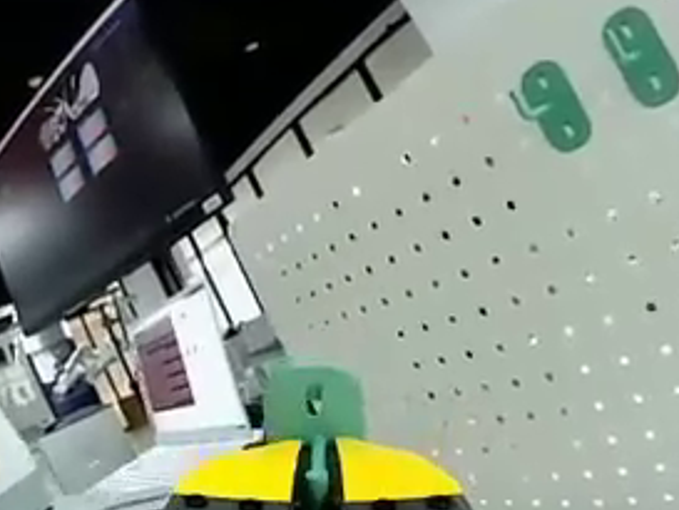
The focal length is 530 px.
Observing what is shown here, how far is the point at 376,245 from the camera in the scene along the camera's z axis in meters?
0.360

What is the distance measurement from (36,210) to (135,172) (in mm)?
282

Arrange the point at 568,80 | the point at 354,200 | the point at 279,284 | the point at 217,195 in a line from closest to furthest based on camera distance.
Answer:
1. the point at 568,80
2. the point at 354,200
3. the point at 279,284
4. the point at 217,195

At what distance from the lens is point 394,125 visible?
31.1 centimetres

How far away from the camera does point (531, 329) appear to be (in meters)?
0.291

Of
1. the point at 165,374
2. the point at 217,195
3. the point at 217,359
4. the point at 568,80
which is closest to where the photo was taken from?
the point at 568,80

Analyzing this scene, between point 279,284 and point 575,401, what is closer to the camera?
point 575,401

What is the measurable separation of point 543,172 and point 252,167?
4.989 m

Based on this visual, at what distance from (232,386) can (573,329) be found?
570mm

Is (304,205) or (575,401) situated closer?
(575,401)

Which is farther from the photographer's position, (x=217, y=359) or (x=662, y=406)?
(x=217, y=359)

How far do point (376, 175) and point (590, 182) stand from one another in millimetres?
143

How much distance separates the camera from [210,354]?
0.776 m

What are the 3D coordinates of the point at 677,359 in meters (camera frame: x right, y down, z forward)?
(0.174, 0.058, 0.228)

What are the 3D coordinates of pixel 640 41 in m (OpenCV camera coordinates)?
(0.134, -0.089, 0.190)

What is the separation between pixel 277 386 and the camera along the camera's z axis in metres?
0.131

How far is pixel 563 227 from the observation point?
0.255 metres

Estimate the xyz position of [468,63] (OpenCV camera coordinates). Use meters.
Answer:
(0.069, -0.099, 0.258)

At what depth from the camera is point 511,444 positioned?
333 millimetres

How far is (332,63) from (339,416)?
419.7 centimetres

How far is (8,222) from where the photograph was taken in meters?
0.862

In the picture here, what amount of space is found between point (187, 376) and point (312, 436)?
761 millimetres

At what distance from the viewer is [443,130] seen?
0.941 feet
